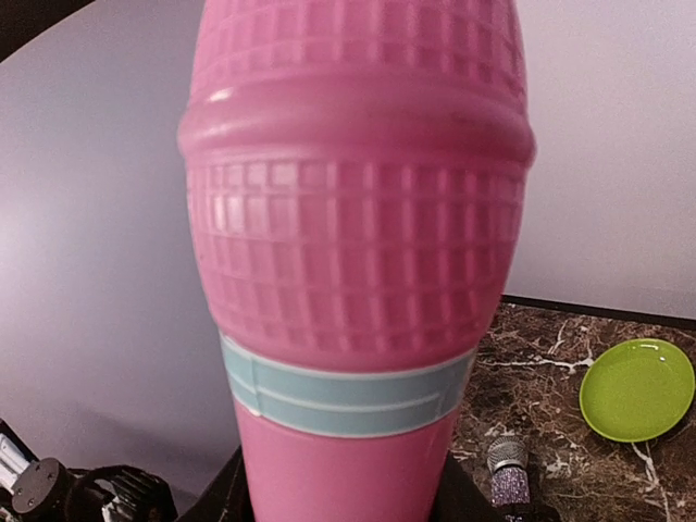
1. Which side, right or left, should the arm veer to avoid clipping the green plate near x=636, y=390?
left
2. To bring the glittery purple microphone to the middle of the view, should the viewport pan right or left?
right
